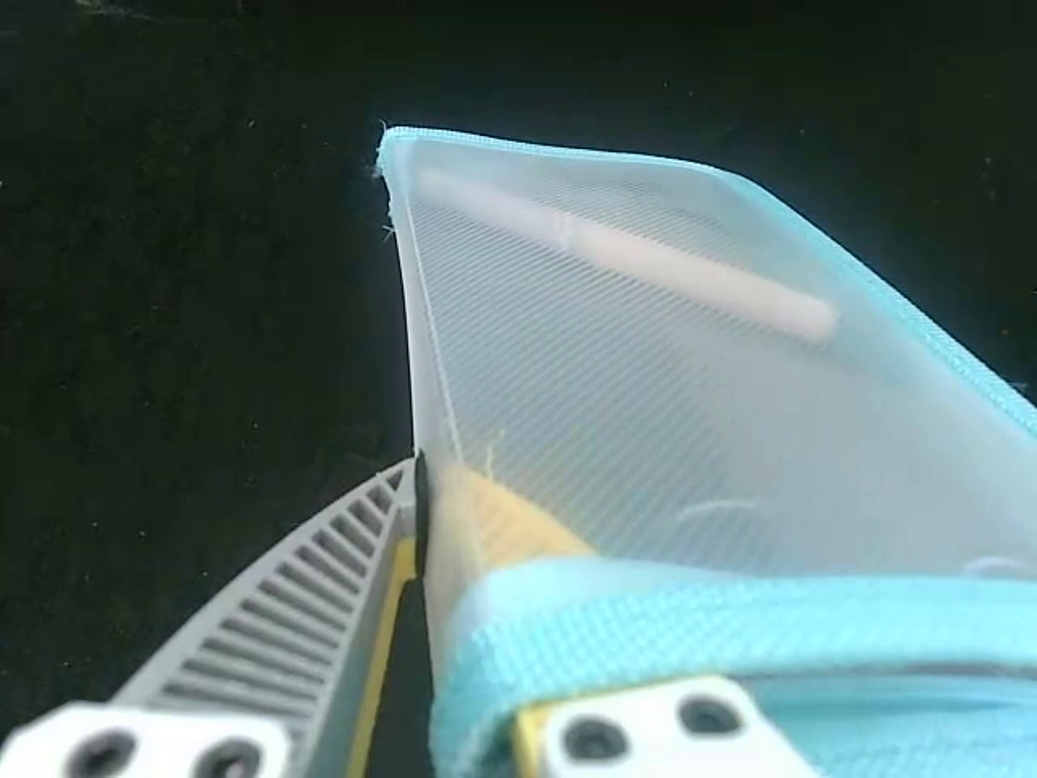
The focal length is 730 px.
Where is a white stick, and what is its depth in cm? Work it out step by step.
Location: (648, 261)
Opposite edges: (422, 186), (836, 327)
Size in the image = √((836 - 422)² + (327 - 186)²) = 437 px
Physical size ≈ 15.4 cm
Depth = focal length × physical size / size in the image = 730 × 15.4 / 437 = 25.7 cm
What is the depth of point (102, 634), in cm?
23.4
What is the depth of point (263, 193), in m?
0.280
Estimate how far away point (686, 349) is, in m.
0.234
